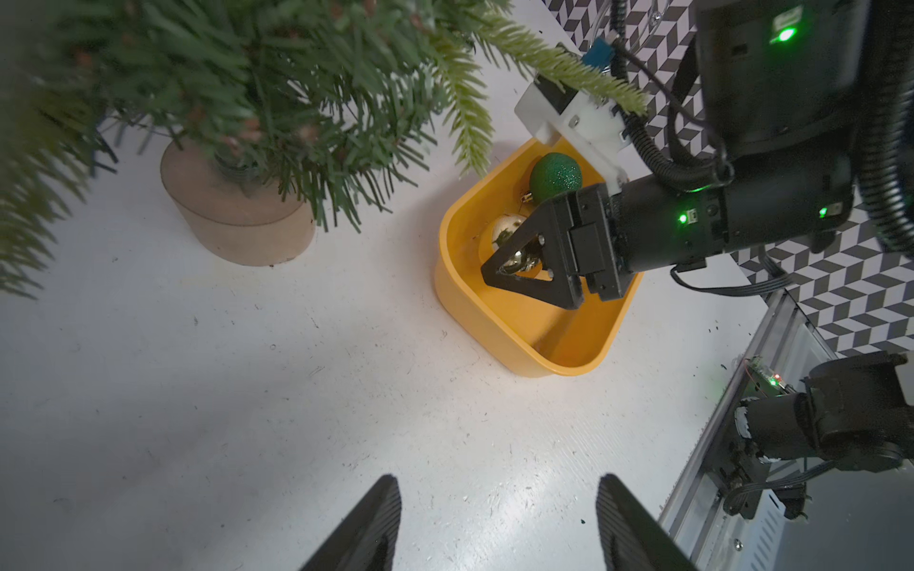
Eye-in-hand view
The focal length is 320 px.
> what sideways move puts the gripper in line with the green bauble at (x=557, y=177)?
8.3 cm right.
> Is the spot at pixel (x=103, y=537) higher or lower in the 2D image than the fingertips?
Lower.
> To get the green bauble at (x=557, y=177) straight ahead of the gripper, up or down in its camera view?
Up.
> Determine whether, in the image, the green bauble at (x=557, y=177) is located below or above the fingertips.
Above.
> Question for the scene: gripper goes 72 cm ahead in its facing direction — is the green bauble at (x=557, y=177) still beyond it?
No.
